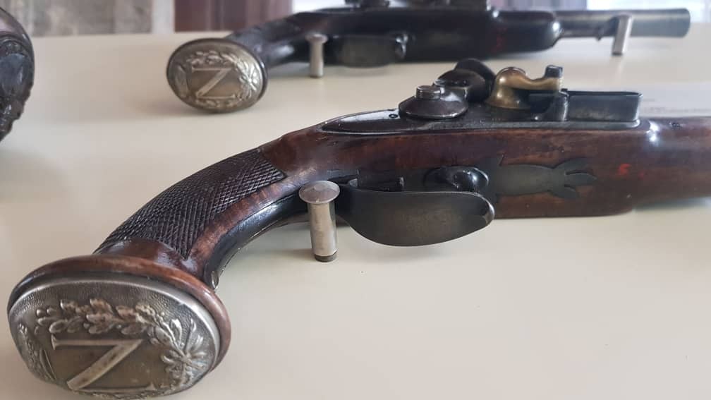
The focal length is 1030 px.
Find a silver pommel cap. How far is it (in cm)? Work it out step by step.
Pixel: (114, 335)
Endpoints: (8, 318), (219, 348)
Span in pixels = sqrt((219 - 8)^2 + (348 - 318)^2) = 213 px
Real span ≈ 4.7 cm
Depth = focal length * real span / span in pixels = 1030 * 4.7 / 213 = 22.7 cm
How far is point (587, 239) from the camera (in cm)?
29.8
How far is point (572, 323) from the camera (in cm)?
26.1
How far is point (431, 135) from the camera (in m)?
0.285
